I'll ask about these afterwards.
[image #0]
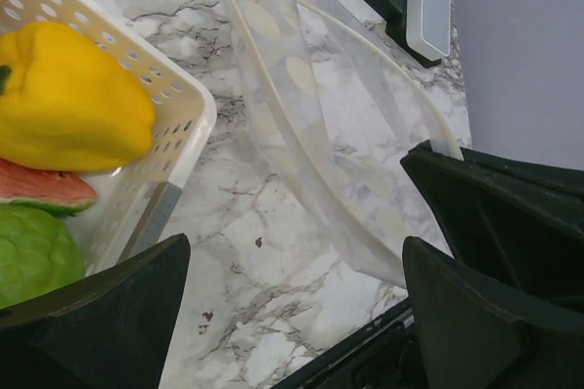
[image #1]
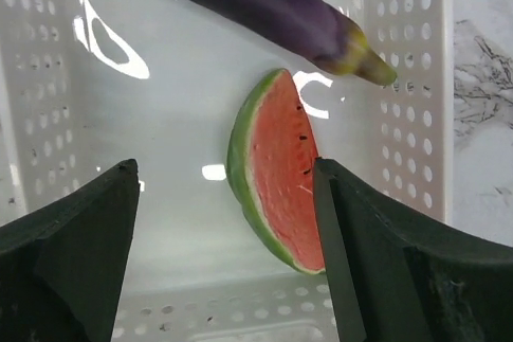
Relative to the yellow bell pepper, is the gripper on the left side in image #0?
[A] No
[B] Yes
[A]
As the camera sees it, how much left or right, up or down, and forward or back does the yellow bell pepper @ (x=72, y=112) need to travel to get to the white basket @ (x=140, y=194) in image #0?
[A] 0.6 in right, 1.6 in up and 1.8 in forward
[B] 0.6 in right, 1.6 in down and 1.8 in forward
[B]
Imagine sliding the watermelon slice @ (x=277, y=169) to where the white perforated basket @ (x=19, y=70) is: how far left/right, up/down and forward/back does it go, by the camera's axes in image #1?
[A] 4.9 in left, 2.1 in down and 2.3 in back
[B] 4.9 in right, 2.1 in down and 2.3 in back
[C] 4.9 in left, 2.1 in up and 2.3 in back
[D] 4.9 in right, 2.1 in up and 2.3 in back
[C]
